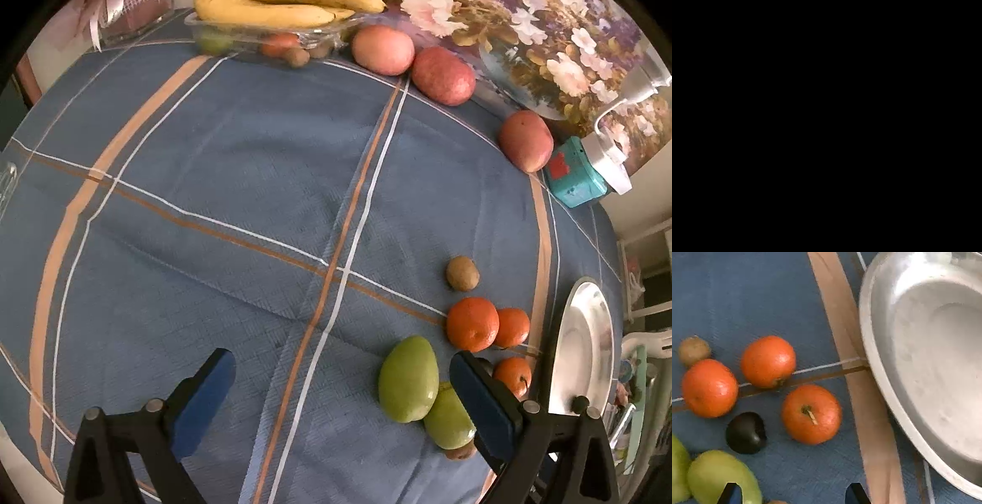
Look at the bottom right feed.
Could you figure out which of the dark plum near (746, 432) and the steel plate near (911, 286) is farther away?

the steel plate

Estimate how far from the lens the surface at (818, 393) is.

14.4 centimetres

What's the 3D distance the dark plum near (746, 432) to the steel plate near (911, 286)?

18.5 centimetres

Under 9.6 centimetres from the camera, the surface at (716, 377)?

no

